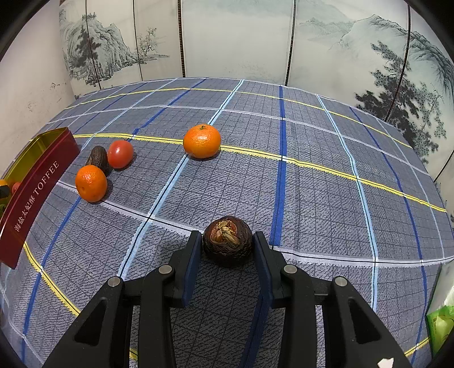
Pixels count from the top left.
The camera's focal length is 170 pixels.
> Find the true width of the dark brown fruit located at (x=227, y=241). Answer in millimetres. A rough figure will do.
~32 mm
> Which one is more in the foreground, the tomato located at (x=120, y=153) or the dark brown fruit located at (x=227, y=241)?
the dark brown fruit
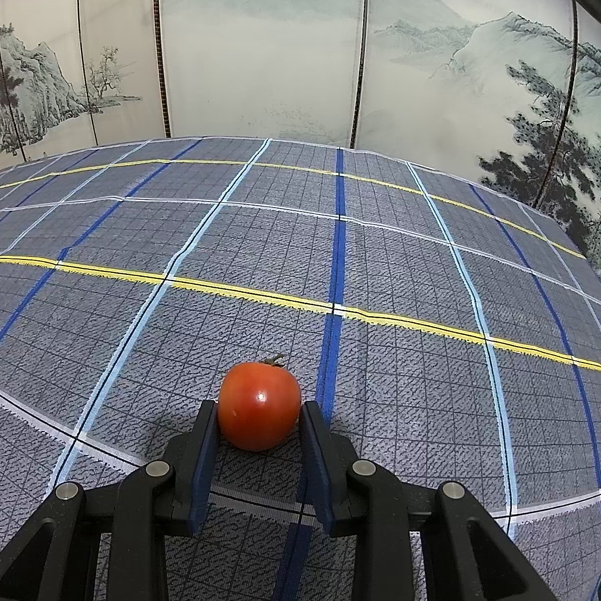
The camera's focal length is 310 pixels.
> Find the true width of the red tomato located at (x=259, y=413). Answer in millimetres. A rough figure will do.
~30 mm
> Which one is more in the foreground, the red tomato located at (x=259, y=413) or the checked table located at (x=409, y=254)?
the red tomato
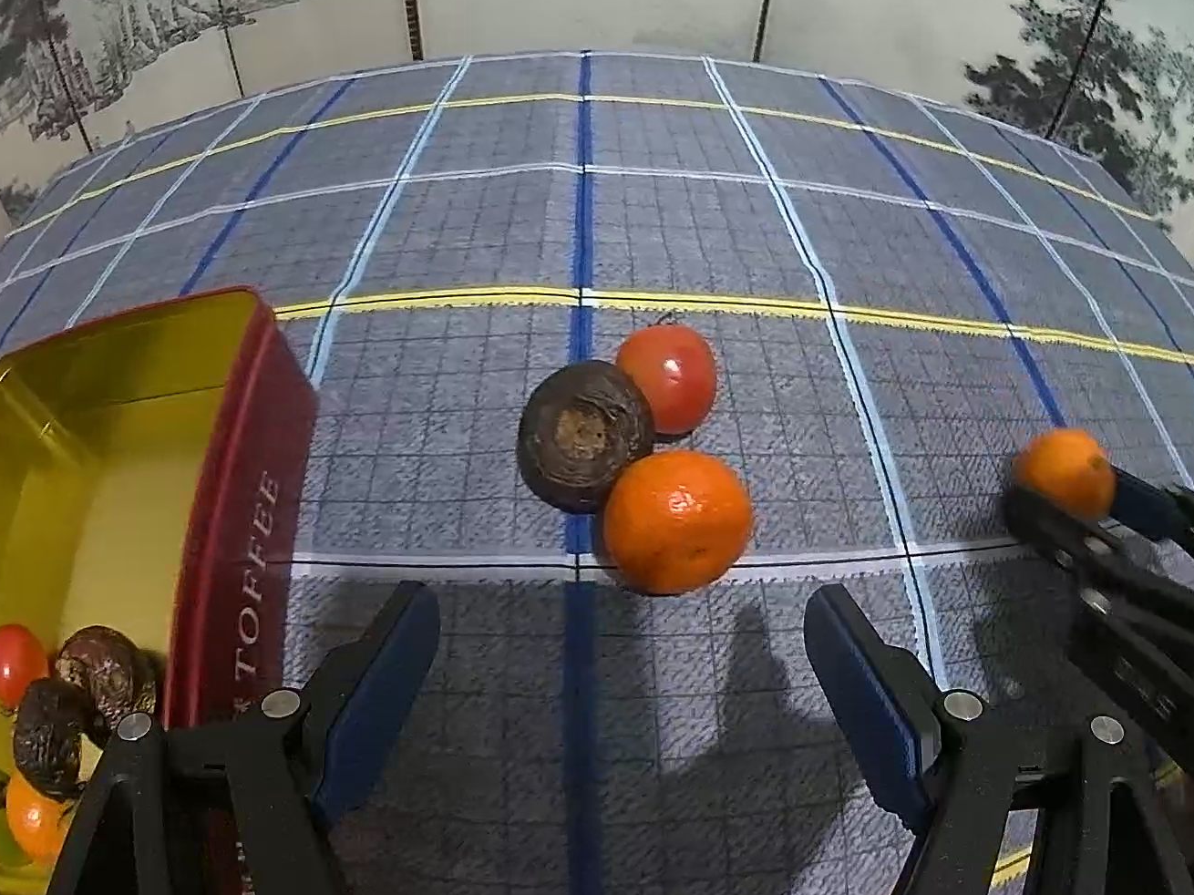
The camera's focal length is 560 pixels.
> Which one is more in the foreground, the dark brown wrinkled fruit located at (x=586, y=434) or the checked tablecloth located at (x=709, y=259)?
the dark brown wrinkled fruit
